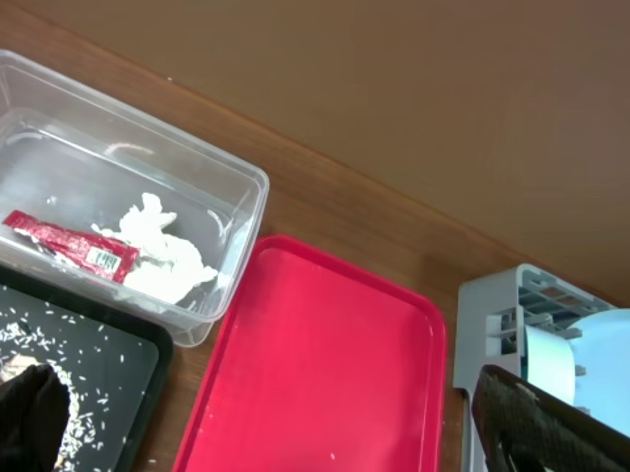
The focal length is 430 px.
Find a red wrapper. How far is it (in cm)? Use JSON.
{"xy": [103, 255], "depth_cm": 44.4}
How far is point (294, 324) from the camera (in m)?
0.523
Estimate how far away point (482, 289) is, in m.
0.602
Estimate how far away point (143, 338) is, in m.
0.456
